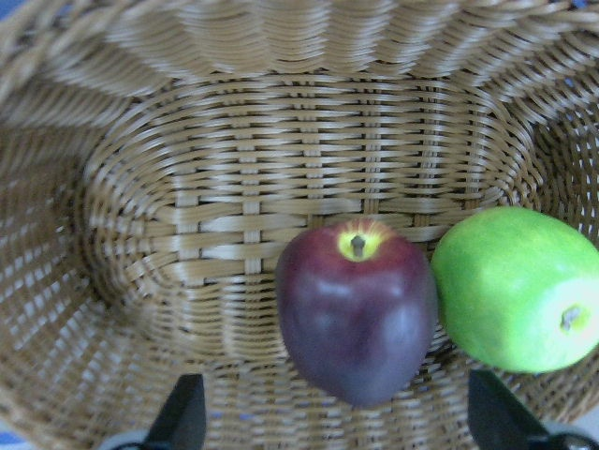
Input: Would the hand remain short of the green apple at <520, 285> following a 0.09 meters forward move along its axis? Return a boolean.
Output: False
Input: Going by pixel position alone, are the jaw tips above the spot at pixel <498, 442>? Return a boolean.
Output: True.
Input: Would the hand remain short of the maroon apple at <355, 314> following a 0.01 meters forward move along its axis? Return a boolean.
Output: True
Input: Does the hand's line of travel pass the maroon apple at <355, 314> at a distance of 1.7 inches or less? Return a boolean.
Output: True
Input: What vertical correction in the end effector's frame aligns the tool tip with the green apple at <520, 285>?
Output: You'd move 0.027 meters up.
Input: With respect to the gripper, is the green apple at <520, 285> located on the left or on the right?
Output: My answer: right.
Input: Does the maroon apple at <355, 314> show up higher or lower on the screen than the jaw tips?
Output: In the photo, the maroon apple at <355, 314> appears higher than the jaw tips.
